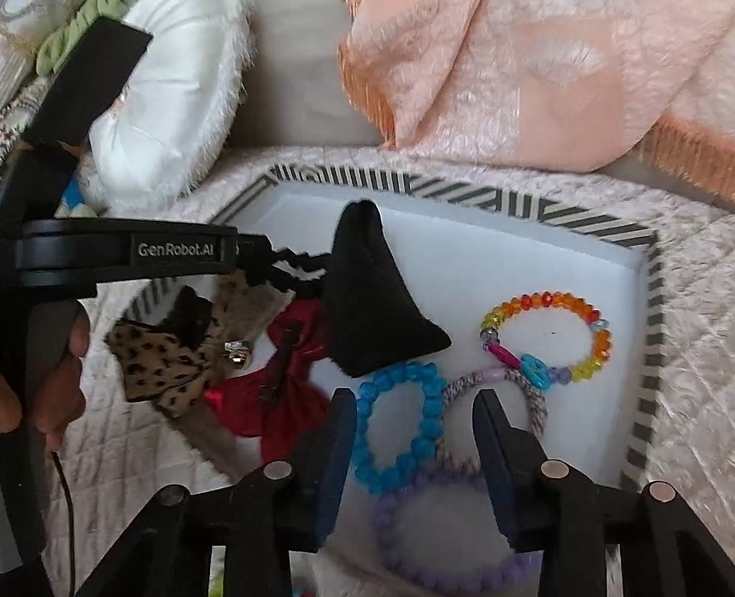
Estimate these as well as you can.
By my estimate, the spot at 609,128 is 229 mm from the camera.
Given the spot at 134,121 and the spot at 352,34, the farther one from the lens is the spot at 134,121.
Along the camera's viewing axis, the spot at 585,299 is 191 mm out.
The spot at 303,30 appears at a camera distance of 371 mm.
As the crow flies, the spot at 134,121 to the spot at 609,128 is 546 mm.
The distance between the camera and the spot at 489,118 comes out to 301 mm.
